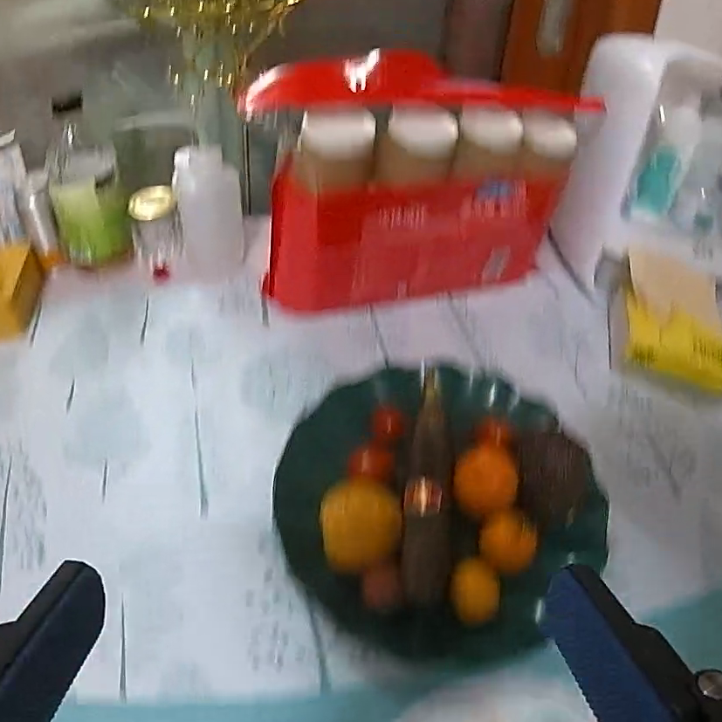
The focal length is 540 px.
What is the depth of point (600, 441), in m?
0.422
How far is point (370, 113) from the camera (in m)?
0.354
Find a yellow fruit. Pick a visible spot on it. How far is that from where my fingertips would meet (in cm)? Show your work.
Where the fingertips would meet: pixel (318, 556), depth ≈ 13.1 cm
Yellow fruit: pixel (359, 516), depth ≈ 31.9 cm
Ahead = object depth - fingertip depth = 31.9 - 13.1 = 18.8 cm
Right of the fingertips ≈ 2.4 cm
Down from the fingertips ≈ 2.5 cm
Distance = √(ahead² + right² + down²) = √(18.8² + 2.4² + 2.5²) = 19.1 cm
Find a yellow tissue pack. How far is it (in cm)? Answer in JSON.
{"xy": [664, 319], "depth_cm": 42.6}
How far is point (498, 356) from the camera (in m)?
0.477
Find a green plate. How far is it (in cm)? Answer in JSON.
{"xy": [320, 444], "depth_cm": 39.0}
